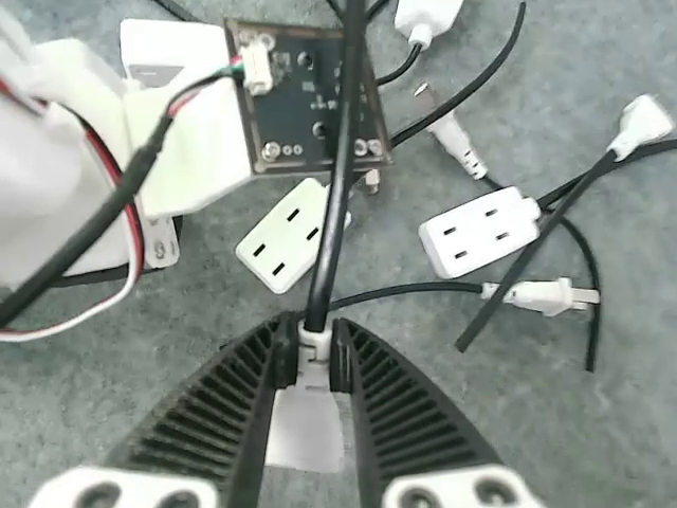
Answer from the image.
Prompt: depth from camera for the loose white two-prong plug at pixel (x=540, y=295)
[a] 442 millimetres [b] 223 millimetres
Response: b

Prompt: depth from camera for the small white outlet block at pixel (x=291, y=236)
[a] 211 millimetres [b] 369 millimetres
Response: a

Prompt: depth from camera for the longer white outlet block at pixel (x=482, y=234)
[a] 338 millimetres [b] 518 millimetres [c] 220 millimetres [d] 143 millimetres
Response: c

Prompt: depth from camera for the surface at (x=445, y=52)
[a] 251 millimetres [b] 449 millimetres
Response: a

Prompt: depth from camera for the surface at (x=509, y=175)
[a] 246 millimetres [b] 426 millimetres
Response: a

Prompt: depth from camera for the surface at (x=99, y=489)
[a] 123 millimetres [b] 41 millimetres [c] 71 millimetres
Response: c

